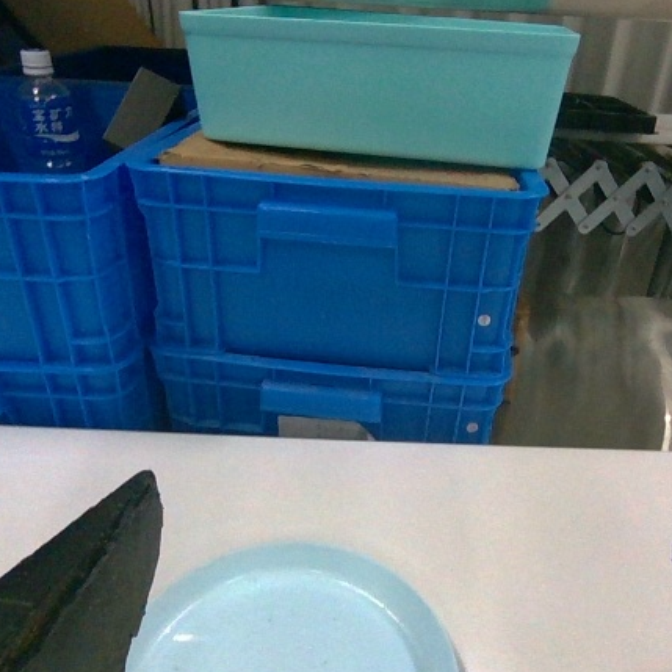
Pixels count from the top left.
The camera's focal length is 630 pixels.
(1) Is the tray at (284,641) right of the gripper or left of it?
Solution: left
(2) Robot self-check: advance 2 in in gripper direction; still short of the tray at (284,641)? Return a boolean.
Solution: true
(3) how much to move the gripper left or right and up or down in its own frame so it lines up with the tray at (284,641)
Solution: left 2.2 in / down 9.9 in
